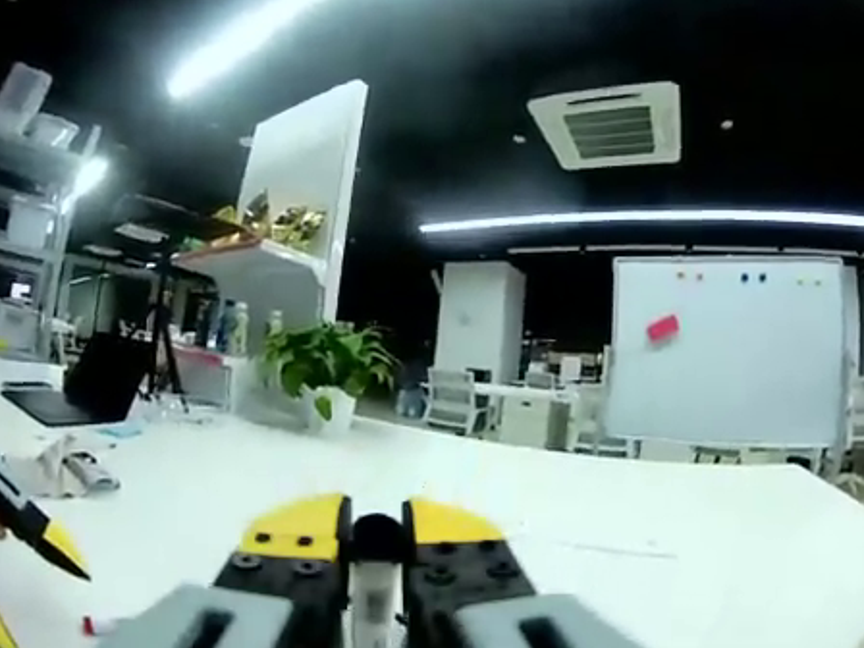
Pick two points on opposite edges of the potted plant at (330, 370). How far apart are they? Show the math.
Actual size ≈ 29.1 cm
Endpoints: (288, 394), (380, 342)
Size in pixels = √((380 − 288)² + (394 − 342)²) = 106 px
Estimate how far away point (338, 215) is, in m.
1.459
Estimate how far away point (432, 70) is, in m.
2.207
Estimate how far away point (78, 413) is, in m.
0.710
